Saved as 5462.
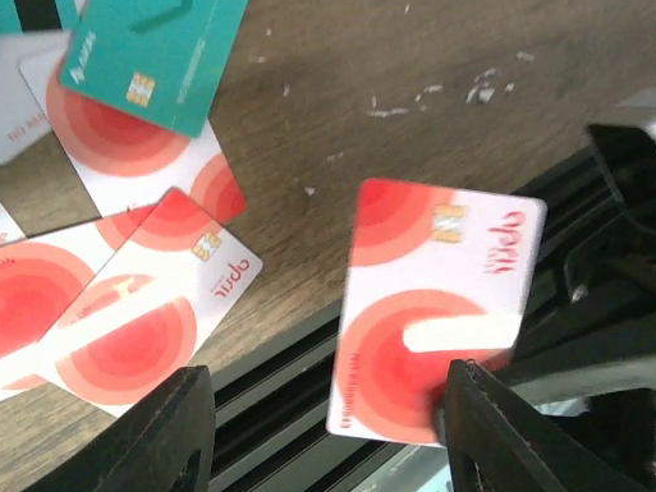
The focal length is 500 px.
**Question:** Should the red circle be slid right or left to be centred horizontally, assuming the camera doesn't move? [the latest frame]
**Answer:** right

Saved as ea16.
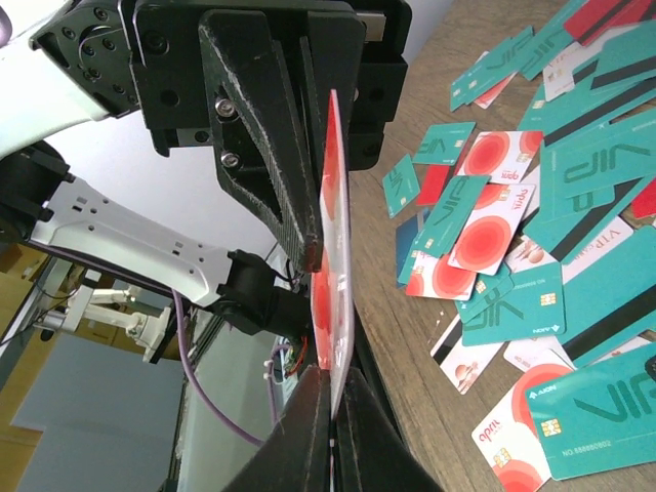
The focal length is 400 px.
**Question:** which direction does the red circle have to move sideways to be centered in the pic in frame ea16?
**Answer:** left

